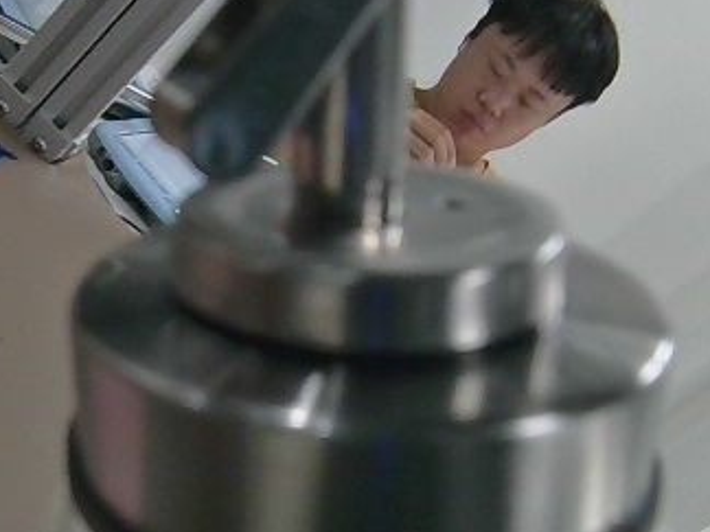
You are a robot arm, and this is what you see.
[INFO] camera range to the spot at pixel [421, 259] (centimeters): 15.5
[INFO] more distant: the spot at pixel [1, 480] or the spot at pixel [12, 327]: spot at pixel [12, 327]
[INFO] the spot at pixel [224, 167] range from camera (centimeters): 14.4
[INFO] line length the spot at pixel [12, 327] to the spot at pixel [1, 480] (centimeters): 10.6
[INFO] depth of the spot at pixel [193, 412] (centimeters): 14.3
